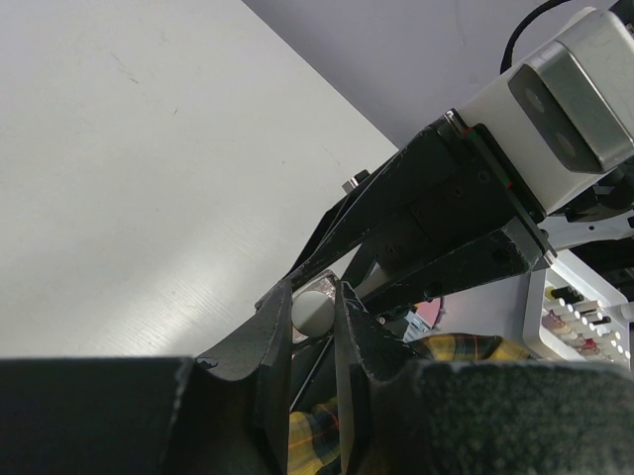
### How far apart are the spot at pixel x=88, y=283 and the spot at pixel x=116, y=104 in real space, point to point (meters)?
~0.248 m

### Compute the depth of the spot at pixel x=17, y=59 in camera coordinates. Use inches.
~18.6 in

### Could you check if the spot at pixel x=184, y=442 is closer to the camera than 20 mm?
Nope

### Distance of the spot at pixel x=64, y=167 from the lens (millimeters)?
~459 mm

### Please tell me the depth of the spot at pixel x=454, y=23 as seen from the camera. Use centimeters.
~61.6 cm

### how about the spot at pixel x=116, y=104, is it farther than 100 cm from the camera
Nope

